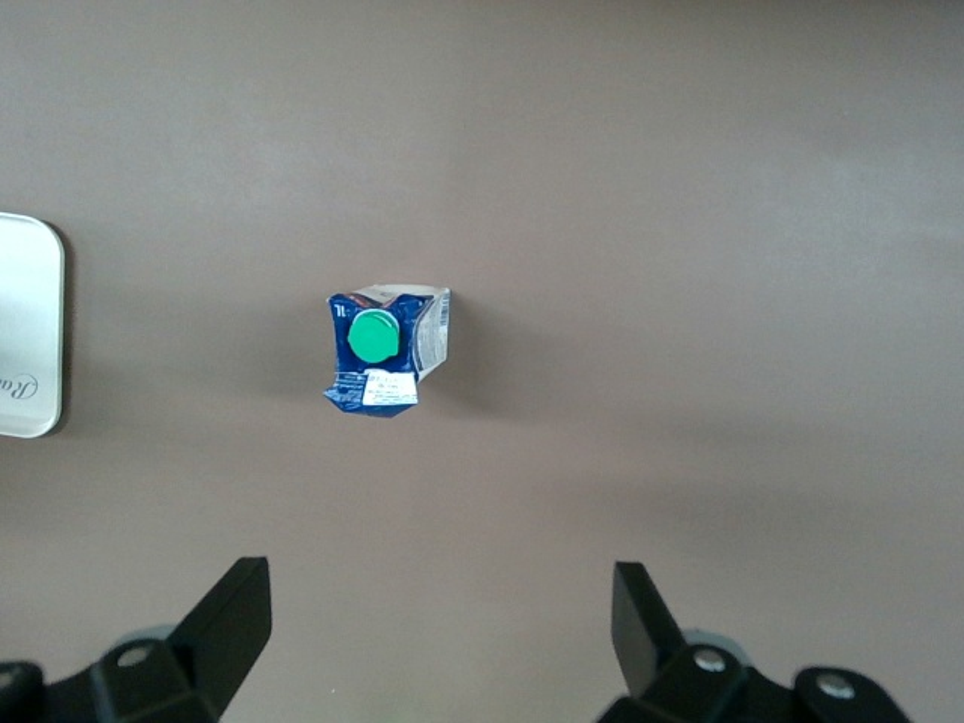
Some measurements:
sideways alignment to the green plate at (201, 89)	no green plate in this image
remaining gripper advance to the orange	not in frame
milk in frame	yes
